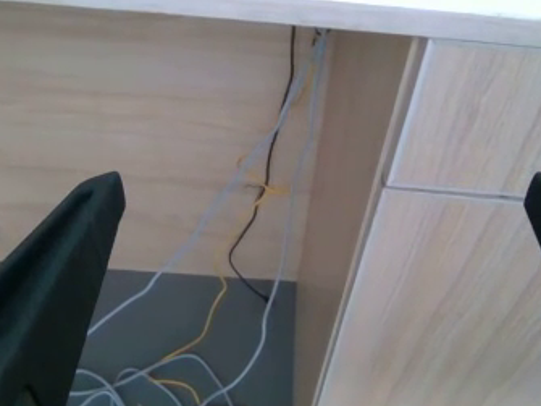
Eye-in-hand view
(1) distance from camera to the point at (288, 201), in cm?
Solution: About 114.2 cm
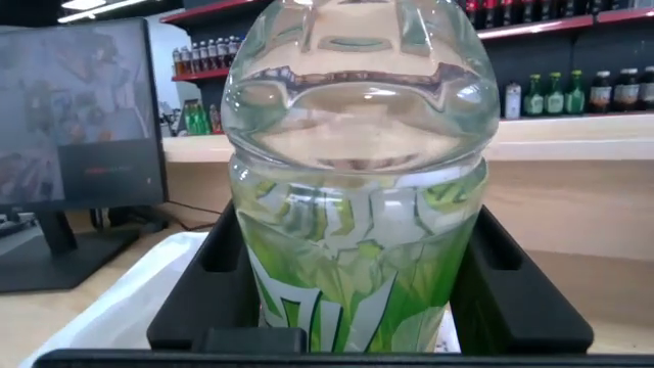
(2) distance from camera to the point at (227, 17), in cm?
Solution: About 205.5 cm
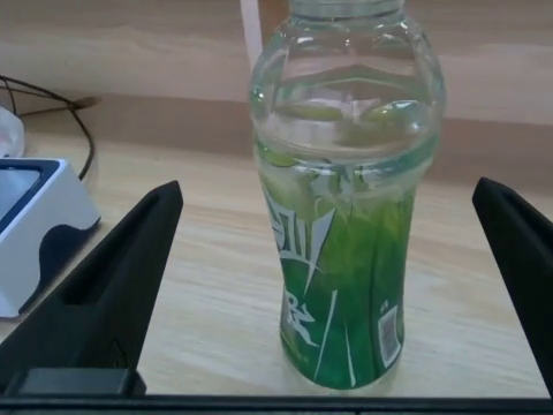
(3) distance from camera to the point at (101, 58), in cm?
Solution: About 58.5 cm
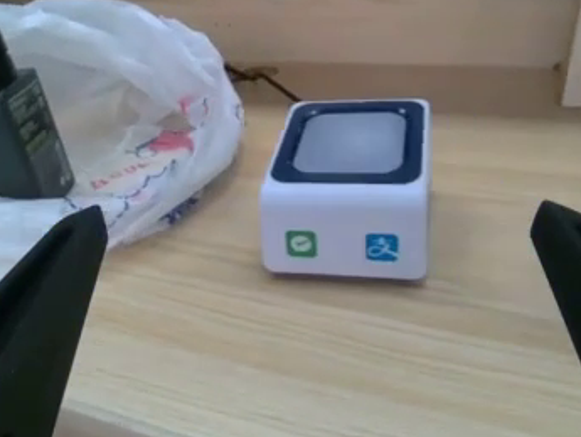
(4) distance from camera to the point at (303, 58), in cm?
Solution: About 67.8 cm
